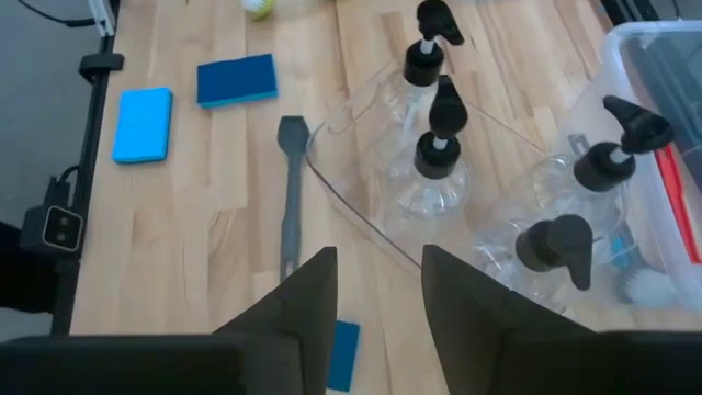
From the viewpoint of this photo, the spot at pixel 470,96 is 46.8 cm away.
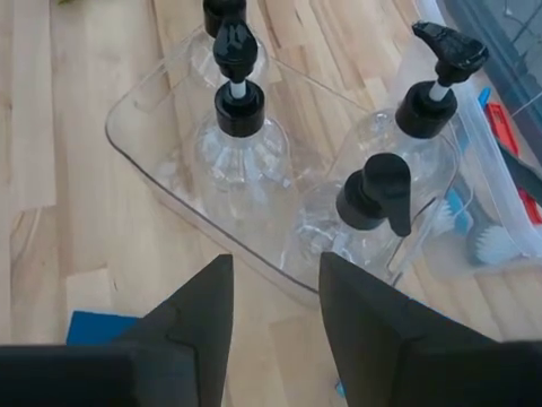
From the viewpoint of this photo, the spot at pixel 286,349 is 33.0 cm away.
